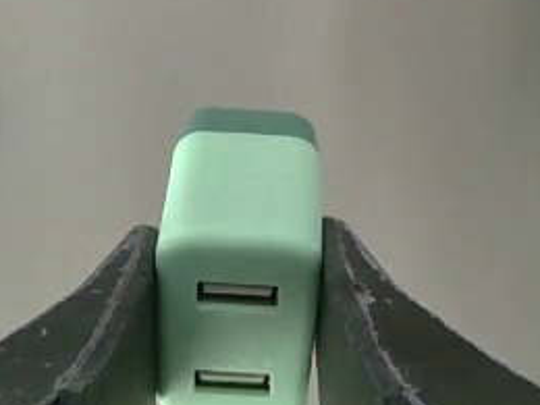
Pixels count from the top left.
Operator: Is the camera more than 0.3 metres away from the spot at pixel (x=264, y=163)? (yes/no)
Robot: no
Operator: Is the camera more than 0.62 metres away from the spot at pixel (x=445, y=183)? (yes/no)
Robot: no
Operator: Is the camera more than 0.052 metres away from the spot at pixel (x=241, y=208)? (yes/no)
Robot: yes
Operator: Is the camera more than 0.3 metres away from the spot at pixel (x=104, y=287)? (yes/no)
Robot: no
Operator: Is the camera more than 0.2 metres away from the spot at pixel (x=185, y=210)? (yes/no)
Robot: no
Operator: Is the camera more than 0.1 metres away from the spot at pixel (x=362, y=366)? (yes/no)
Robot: no
